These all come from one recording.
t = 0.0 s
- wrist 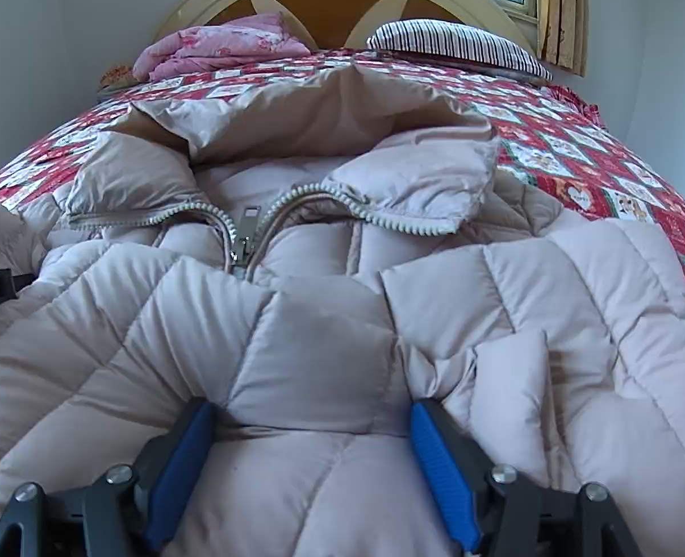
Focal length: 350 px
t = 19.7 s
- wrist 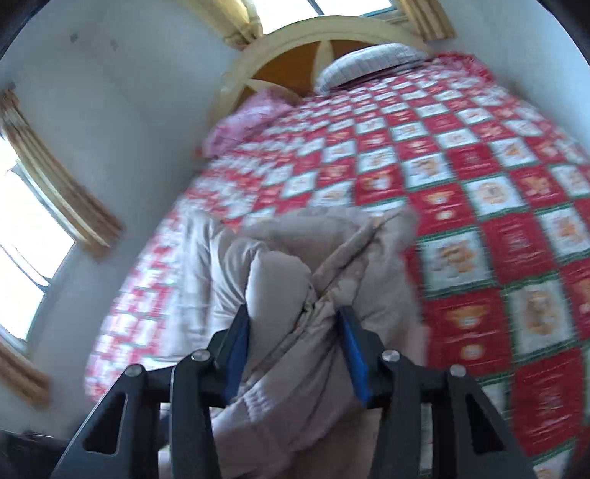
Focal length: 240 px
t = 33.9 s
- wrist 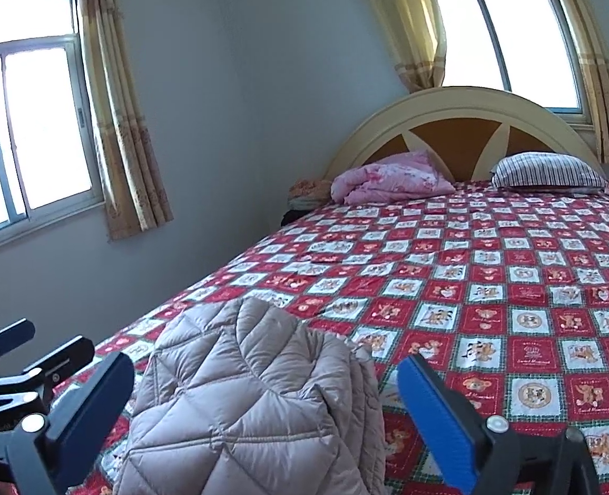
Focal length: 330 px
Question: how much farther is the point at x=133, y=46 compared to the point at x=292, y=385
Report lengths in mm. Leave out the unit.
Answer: 1105

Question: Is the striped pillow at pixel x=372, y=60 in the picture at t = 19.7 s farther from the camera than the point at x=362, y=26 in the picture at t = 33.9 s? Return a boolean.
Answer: False

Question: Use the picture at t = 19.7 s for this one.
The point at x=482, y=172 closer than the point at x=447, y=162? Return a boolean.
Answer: True

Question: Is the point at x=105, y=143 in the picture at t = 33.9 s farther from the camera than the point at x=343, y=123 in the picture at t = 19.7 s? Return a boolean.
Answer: True

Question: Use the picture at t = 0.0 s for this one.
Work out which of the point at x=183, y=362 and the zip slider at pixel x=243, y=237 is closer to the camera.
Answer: point at x=183, y=362

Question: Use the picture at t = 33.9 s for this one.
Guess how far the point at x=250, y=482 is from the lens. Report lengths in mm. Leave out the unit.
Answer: 200

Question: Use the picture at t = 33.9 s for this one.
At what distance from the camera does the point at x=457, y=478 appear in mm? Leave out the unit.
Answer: 68

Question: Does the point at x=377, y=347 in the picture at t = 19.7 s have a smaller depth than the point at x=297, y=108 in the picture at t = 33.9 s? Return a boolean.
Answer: True

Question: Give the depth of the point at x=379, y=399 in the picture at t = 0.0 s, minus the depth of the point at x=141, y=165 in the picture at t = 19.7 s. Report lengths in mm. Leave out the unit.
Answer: -1545

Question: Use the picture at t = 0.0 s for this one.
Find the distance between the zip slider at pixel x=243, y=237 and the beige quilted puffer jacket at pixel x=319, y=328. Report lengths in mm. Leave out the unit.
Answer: 82

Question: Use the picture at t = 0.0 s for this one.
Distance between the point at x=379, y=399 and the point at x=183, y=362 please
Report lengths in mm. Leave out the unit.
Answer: 64

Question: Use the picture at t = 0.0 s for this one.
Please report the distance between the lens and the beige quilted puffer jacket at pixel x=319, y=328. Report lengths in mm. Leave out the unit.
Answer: 107

